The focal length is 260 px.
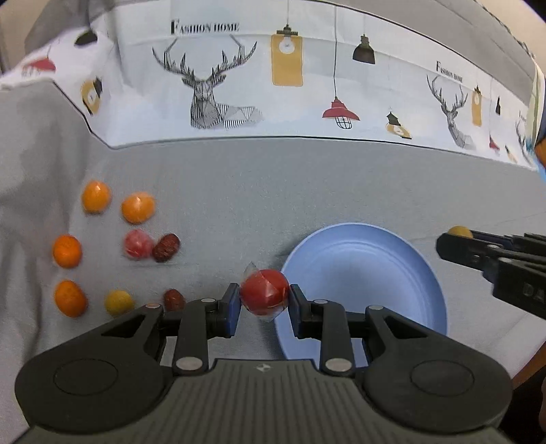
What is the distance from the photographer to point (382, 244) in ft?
0.910

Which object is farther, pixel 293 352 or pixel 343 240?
pixel 343 240

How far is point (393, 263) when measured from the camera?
273mm

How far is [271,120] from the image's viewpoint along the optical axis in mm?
409

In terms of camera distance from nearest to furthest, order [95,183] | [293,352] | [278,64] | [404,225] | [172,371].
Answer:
[172,371] < [293,352] < [95,183] < [404,225] < [278,64]

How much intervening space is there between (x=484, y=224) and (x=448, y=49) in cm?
47.8

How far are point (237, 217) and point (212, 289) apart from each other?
92mm

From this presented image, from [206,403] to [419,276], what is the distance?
0.289m

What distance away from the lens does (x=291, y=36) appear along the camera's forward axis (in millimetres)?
381

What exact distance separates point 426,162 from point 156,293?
50.4 cm

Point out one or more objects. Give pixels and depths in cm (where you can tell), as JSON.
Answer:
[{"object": "blue bowl", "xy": [362, 260], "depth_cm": 27.2}, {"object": "patterned white cloth band", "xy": [287, 89]}, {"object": "wrapped red fruit", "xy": [138, 243], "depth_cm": 23.2}, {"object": "yellow fruit", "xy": [118, 302], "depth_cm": 19.8}]

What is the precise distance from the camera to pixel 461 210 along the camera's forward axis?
0.356m

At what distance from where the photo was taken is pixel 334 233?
270mm

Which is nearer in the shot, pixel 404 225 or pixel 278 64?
pixel 404 225

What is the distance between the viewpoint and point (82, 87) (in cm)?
25.1

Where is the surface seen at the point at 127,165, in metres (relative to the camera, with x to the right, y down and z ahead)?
(-0.201, -0.090, 0.319)

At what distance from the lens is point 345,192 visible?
33.7 cm

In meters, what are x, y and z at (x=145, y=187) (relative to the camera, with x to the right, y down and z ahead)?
(-0.157, -0.053, 0.301)
